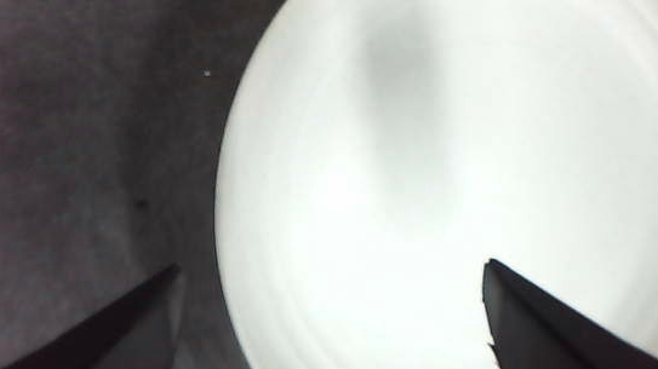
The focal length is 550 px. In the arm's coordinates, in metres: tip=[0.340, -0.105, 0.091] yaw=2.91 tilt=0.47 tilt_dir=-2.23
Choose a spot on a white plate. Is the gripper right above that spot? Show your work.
White plate: at (481, 85)
Where the gripper would land: (301, 245)
Offset right in the image ≈ 0.068 m
Offset up in the image ≈ 0.057 m
Image right, in the arm's axes = (cos(yaw), sin(yaw)) = (cos(2.91), sin(2.91)) = (-0.973, 0.230)
Image up, in the arm's axes = (-sin(yaw), cos(yaw)) = (-0.230, -0.973)
Move = offset right * image right + offset up * image up = 0.068 * (-0.973, 0.230) + 0.057 * (-0.230, -0.973) = (-0.079, -0.040) m
New position = tip + move = (0.340, -0.105) + (-0.079, -0.040) = (0.261, -0.145) m
Distance to move = sqrt((-0.079)^2 + (-0.040)^2) = 0.089 m
Lined up (within 0.02 m)? 0.089 >= 0.02, so no
